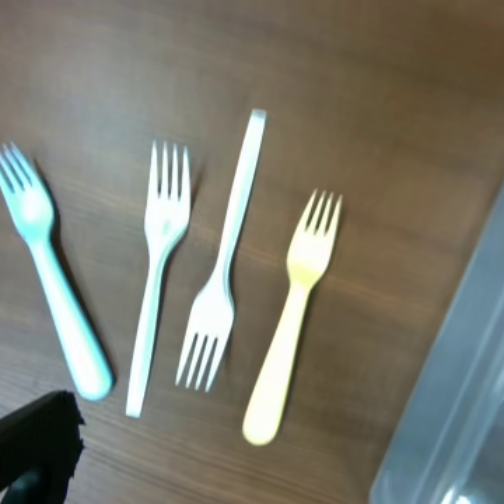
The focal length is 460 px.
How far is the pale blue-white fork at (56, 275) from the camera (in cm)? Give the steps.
Physical span ≈ 16.4 cm
Edge pixels: (7, 146), (103, 397)
Span in pixels = √((103 - 7)² + (397 - 146)²) = 269 px
Depth = focal length × physical span / span in pixels = 460 × 16.4 / 269 = 28.0 cm
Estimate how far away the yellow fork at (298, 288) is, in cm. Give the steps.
Physical span ≈ 16.0 cm
Edge pixels: (252, 442), (326, 197)
Span in pixels = √((326 - 252)² + (442 - 197)²) = 256 px
Depth = focal length × physical span / span in pixels = 460 × 16.0 / 256 = 28.8 cm
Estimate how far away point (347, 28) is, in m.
0.28
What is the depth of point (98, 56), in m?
0.27
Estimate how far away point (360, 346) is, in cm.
28.9
